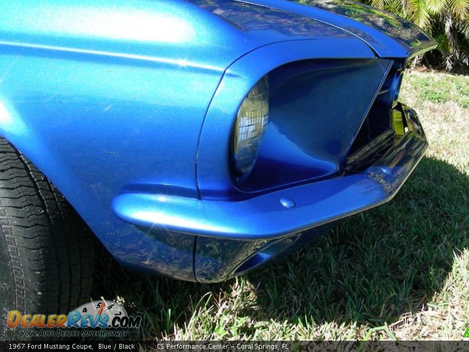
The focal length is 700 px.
The object referred to as the headlight lens is roughly 0.18 m long.
The front bumper lies at roughly 1.22 m from the camera.
